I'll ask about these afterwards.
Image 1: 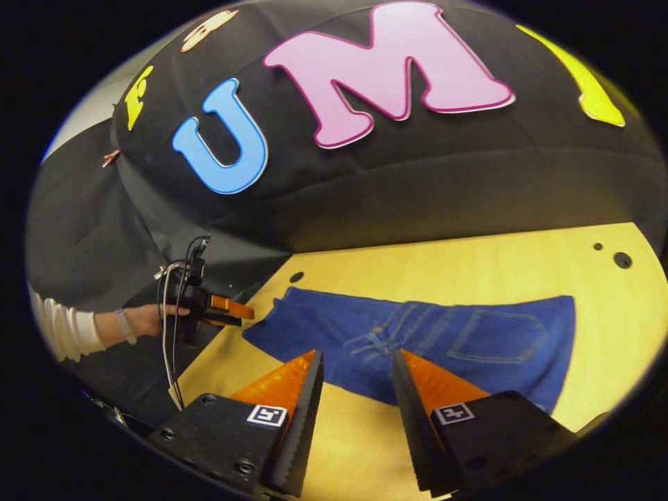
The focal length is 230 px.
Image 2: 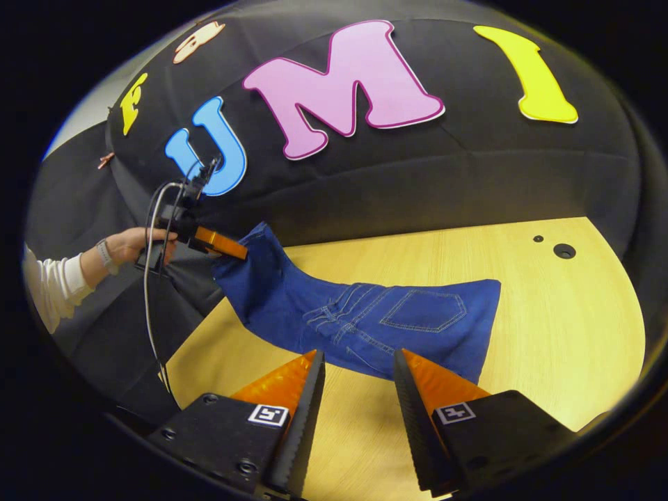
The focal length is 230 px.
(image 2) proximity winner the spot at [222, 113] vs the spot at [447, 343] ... The spot at [447, 343].
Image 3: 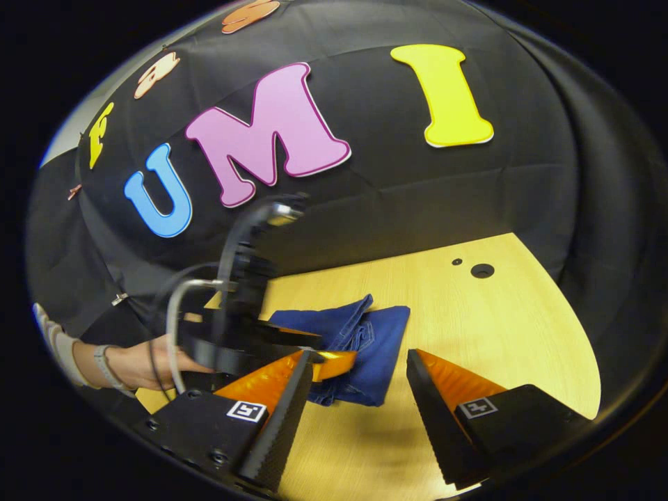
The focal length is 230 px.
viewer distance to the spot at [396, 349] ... 32.9 cm.
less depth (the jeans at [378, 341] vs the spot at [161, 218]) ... The jeans at [378, 341].
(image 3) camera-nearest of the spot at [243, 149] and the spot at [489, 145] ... The spot at [489, 145].
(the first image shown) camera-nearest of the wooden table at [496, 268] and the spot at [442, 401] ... The spot at [442, 401].
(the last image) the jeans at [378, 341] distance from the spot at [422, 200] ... 34.9 cm.
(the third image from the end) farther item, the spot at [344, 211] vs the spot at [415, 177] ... The spot at [344, 211].
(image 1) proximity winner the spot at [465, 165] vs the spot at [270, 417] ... The spot at [270, 417].
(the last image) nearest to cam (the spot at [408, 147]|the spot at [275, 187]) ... The spot at [408, 147].
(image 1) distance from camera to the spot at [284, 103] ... 34.8 cm.
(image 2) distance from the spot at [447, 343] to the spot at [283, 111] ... 59.9 cm.
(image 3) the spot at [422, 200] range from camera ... 46.4 cm.
